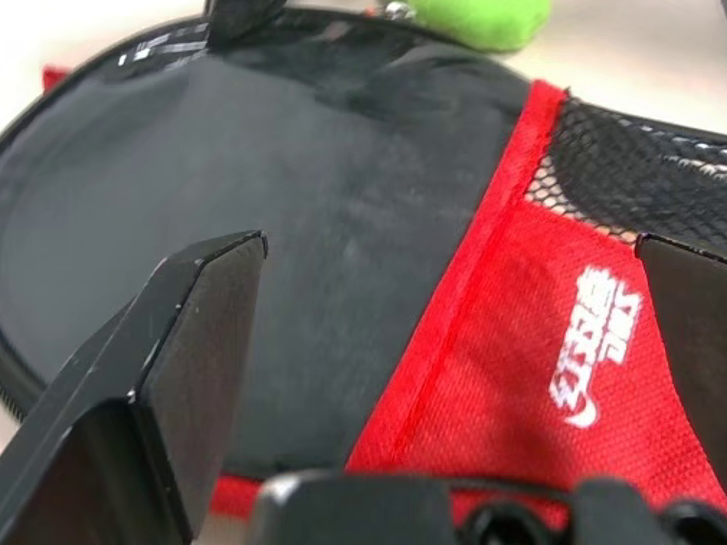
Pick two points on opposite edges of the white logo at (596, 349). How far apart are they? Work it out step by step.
Real size ≈ 1.4 cm
Edges: (563, 340), (624, 357)
Size in pixels = √((624 - 563)² + (357 - 340)²) = 63 px
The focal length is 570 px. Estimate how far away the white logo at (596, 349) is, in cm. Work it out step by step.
Depth = focal length · real size / size in pixels = 570 · 1.4 / 63 = 12.7 cm
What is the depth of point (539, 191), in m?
0.170
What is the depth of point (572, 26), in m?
0.238
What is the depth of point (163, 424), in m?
0.062
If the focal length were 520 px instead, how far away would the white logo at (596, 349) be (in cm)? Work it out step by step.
Depth = focal length · real size / size in pixels = 520 · 1.4 / 63 = 11.6 cm
